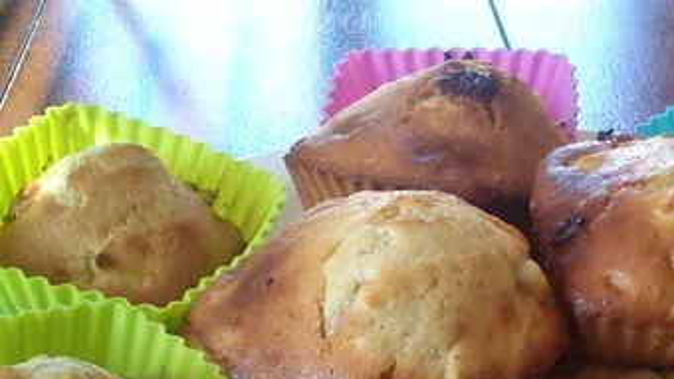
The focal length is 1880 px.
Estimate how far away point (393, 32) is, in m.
0.641
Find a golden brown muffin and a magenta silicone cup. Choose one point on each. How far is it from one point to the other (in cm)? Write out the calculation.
Golden brown muffin: at (385, 330), depth ≈ 36.4 cm
Magenta silicone cup: at (413, 60), depth ≈ 51.9 cm
Gap across the image ≈ 7.9 cm
Depth gap = 51.9 - 36.4 = 15.5 cm
Distance = sqrt(gap across the image^2 + depth gap^2) = sqrt(7.9^2 + 15.5^2) = 17.4 cm
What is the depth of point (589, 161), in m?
0.403
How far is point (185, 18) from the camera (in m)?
0.674
